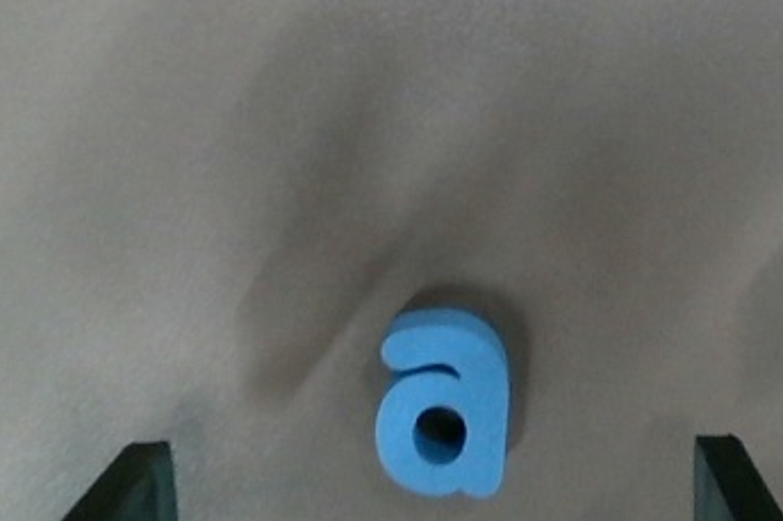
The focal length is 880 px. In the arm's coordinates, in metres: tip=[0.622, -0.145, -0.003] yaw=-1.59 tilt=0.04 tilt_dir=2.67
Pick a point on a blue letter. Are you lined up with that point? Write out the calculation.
Blue letter: pixel (447, 406)
Spot straight below the gripper: (436, 451)
Gap right in the picture ≈ 0.002 m
Gap up in the picture ≈ 0.006 m
Picture right, in the arm's axes = (cos(yaw), sin(yaw)) = (cos(-1.59), sin(-1.59)) = (-0.019, -1.000)
Picture up, in the arm's axes = (-sin(yaw), cos(yaw)) = (1.000, -0.019)
Move = gap right × picture right + gap up × picture up = 0.002 × (-0.019, -1.000) + 0.006 × (1.000, -0.019) = (0.006, -0.002) m
New position = tip + move = (0.622, -0.145) + (0.006, -0.002) = (0.628, -0.147) m
Distance to move = √(0.006² + (-0.002)²) = 0.006 m
Lined up (within 0.02 m)? 0.006 < 0.02, so yes
